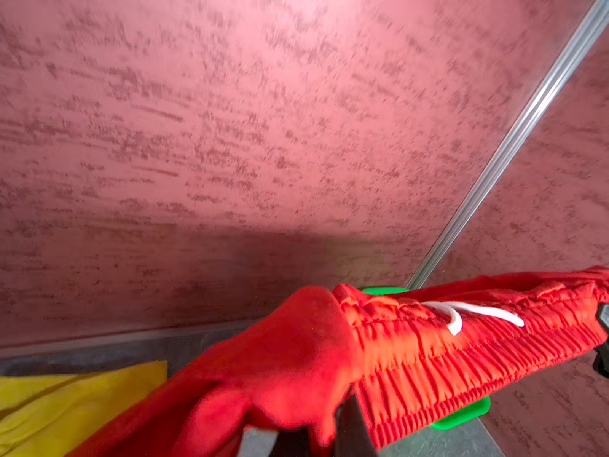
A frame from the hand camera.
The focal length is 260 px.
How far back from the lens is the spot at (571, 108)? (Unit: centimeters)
About 58.8 cm from the camera.

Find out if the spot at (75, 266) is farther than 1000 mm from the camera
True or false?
false

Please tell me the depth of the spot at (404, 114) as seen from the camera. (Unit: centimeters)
Somewhere near 52.1 cm.

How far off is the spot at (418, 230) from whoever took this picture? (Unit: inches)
It's roughly 31.0 in from the lens.

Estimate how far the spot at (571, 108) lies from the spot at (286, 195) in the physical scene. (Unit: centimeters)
That's roughly 72.9 cm.

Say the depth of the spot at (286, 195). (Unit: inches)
The spot at (286, 195) sits about 21.2 in away.

